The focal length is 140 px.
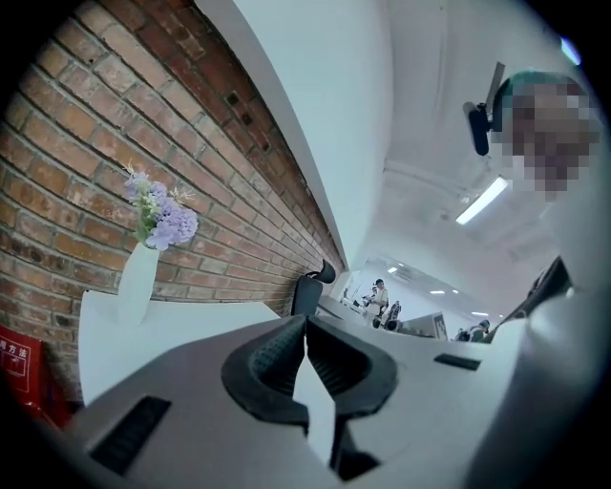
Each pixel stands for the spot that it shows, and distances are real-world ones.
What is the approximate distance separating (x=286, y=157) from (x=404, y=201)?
2.980 m

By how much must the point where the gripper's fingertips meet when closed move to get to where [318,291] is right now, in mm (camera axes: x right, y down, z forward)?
(117, 395, 1218)

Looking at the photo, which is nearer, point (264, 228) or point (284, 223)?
point (264, 228)

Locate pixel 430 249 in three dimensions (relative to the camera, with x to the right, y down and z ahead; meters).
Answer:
(2.870, 0.117, 2.714)

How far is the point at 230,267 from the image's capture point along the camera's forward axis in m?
0.558

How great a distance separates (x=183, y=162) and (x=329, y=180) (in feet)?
1.902

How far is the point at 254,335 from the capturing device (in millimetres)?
73

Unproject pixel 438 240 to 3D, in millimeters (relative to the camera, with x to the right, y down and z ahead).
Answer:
(3102, -104, 2653)

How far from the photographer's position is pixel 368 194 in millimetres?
1582

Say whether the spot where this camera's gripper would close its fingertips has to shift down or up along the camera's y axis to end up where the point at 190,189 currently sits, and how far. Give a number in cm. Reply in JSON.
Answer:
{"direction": "up", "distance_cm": 20.6}

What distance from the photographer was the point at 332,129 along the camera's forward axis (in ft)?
1.609

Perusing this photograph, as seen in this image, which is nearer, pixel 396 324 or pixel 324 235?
pixel 396 324

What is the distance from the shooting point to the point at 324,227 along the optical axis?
121.4cm

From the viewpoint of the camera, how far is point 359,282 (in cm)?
464.6

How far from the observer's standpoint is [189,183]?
0.314 m

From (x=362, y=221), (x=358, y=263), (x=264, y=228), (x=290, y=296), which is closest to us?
(x=264, y=228)

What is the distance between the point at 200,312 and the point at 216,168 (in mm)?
492

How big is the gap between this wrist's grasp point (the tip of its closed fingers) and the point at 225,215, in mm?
468

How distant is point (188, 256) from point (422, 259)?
3873 millimetres

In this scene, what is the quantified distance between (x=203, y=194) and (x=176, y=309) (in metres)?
0.383

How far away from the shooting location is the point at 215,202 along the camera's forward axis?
0.404 metres

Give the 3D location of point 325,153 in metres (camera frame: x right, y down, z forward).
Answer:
(0.081, -0.372, 0.527)

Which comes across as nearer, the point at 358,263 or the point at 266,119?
the point at 266,119

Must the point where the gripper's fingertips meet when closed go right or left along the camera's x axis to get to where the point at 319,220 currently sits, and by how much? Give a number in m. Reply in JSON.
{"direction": "right", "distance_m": 0.099}

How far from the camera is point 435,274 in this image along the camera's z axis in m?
2.580

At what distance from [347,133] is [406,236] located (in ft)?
10.628

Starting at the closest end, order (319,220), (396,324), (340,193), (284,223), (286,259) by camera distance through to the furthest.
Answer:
(396,324) < (284,223) < (340,193) < (286,259) < (319,220)
